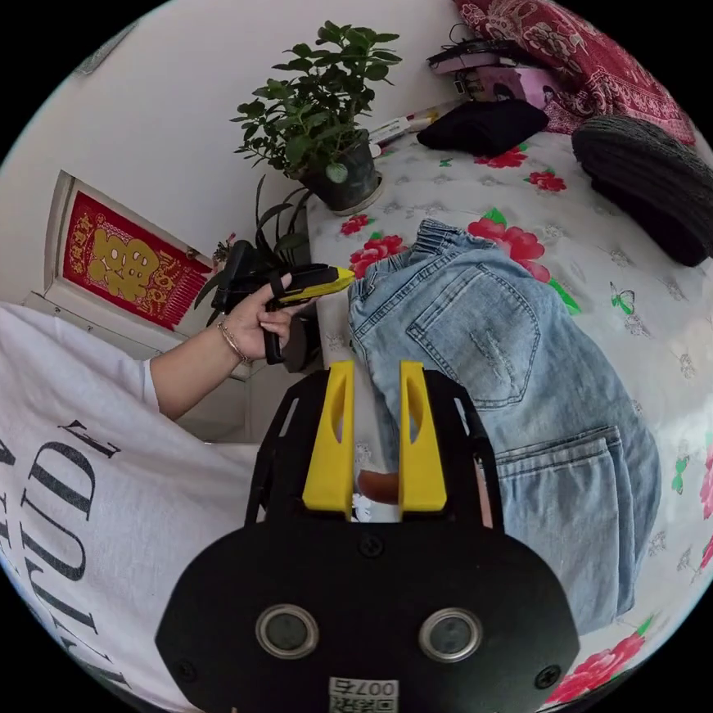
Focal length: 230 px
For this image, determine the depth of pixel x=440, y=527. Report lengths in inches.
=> Somewhere near 1.7 in.
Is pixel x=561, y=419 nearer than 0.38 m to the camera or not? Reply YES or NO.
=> YES.
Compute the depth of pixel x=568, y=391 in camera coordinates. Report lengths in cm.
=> I'd say 17.5 cm.
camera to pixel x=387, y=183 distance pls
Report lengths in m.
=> I'd say 0.520 m.
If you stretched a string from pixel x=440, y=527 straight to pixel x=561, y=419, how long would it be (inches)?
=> approx 9.1 in
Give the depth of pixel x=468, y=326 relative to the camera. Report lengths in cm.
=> About 23.4 cm from the camera.
